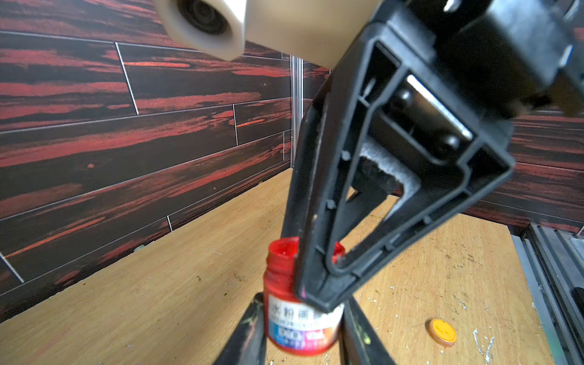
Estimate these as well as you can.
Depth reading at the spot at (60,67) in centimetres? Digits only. 29.8
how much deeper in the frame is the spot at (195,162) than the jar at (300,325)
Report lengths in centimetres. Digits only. 43.9
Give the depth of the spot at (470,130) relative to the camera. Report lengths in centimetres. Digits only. 6.5
